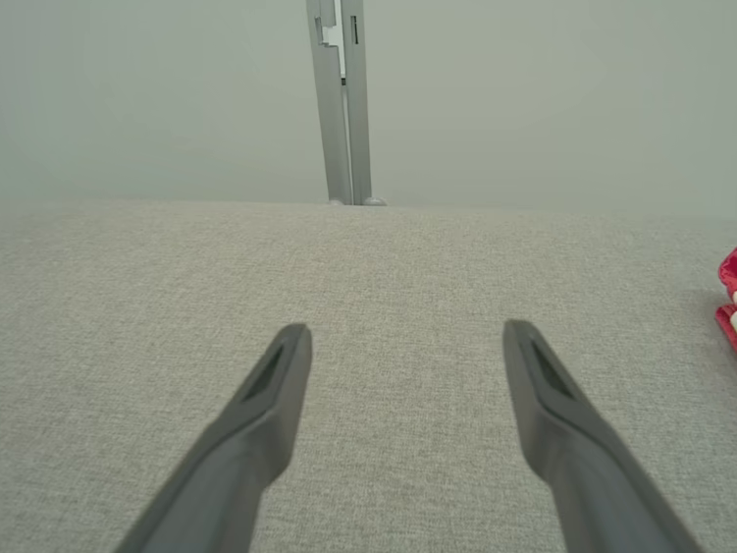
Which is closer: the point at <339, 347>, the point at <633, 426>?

the point at <633, 426>

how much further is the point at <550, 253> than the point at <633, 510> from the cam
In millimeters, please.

305 mm

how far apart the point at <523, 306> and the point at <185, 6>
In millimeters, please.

658 mm

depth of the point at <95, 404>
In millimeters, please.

250 mm

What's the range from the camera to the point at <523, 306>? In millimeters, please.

304 mm

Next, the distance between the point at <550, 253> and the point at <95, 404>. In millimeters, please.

314 mm

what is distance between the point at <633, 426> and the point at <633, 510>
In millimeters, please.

188 mm

